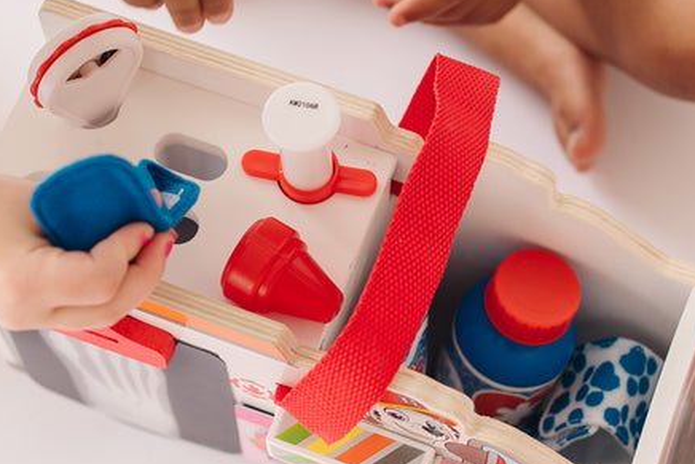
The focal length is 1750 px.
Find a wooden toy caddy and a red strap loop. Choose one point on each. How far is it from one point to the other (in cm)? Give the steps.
Wooden toy caddy: at (341, 233), depth: about 64.3 cm
Red strap loop: at (404, 249), depth: about 61.6 cm
Offset across the image: about 2.4 cm
Depth offset = 64.3 - 61.6 = 2.7 cm
Straight-line distance = sqrt(offset across the image^2 + depth offset^2) = sqrt(2.4^2 + 2.7^2) = 3.6 cm
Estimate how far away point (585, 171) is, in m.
0.83
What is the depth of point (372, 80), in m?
0.85
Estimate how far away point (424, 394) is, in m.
0.61
